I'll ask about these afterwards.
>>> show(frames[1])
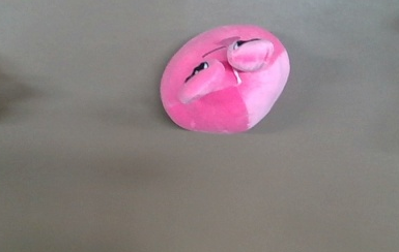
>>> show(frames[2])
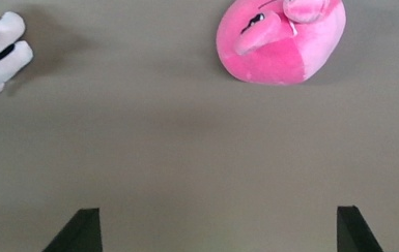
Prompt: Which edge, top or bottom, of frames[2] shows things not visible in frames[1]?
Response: Bottom.

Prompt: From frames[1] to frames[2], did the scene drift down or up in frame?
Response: Up.

